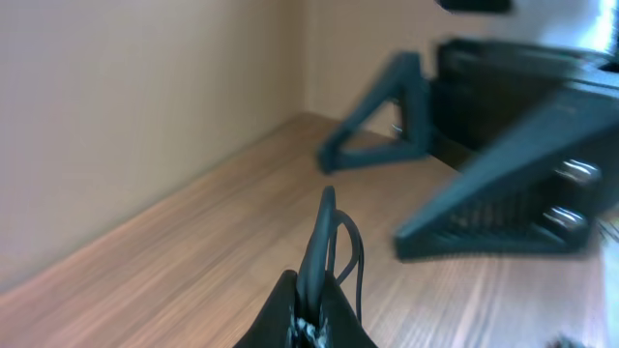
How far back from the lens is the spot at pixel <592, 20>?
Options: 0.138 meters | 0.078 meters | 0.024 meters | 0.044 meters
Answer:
0.138 meters
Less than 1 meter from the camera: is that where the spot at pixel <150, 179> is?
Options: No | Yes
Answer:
Yes
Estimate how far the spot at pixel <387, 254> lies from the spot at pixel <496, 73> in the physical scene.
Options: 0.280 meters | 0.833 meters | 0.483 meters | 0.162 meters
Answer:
0.483 meters
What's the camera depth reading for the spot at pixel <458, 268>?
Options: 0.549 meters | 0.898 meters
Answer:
0.549 meters
